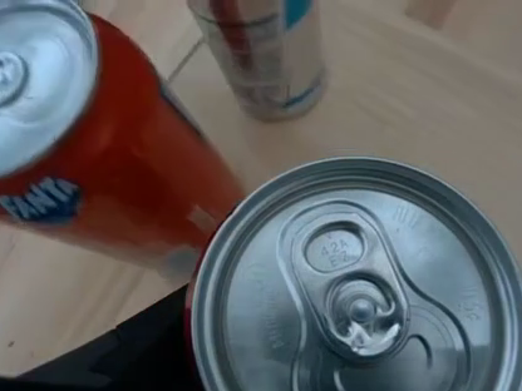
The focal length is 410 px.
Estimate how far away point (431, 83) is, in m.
0.223
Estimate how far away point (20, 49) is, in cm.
10.0
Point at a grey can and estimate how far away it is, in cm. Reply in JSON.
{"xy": [362, 326], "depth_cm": 6.7}
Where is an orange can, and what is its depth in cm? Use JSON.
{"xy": [40, 119], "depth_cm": 9.3}
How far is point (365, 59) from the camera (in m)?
0.231
